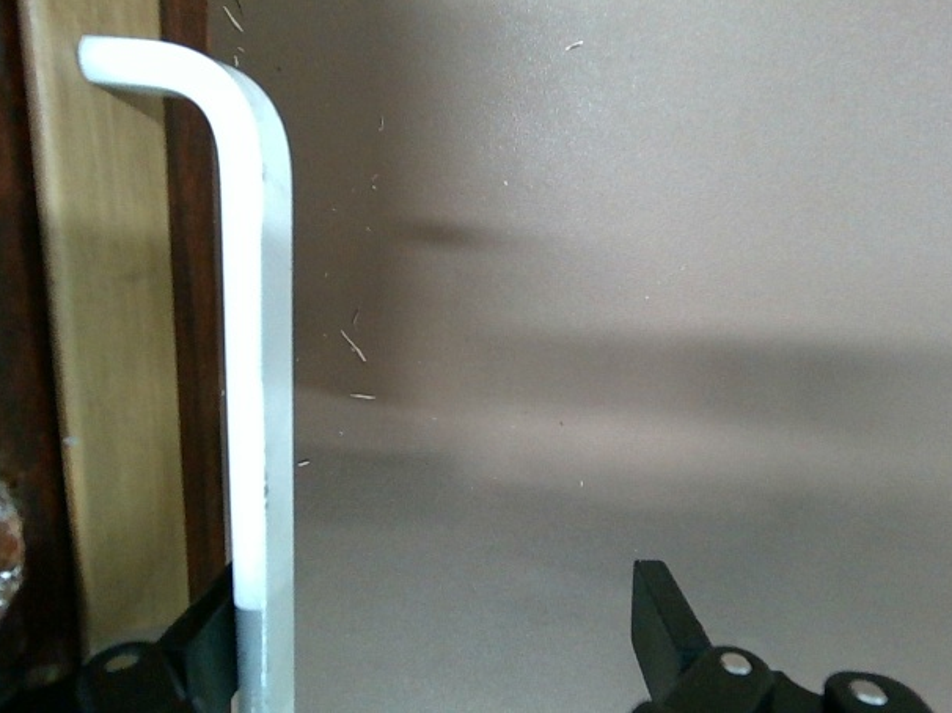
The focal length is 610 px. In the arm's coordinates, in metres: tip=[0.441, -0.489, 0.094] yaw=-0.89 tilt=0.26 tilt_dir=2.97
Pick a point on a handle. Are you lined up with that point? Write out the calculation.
Handle: at (256, 354)
Where the gripper would land: (515, 428)
Gap right in the picture ≈ -0.022 m
Gap up in the picture ≈ 0.073 m
Picture right, in the arm's axes = (cos(yaw), sin(yaw)) = (cos(-0.89), sin(-0.89)) = (0.629, -0.777)
Picture up, in the arm's axes = (-sin(yaw), cos(yaw)) = (0.777, 0.629)
Move = gap right × picture right + gap up × picture up = -0.022 × (0.629, -0.777) + 0.073 × (0.777, 0.629) = (0.043, 0.063) m
Target = tip + move = (0.441, -0.489) + (0.043, 0.063) = (0.484, -0.426) m
Distance to move = √(0.043² + 0.063²) = 0.076 m
Lined up (within 0.02 m)? 0.076 ≥ 0.02, so no
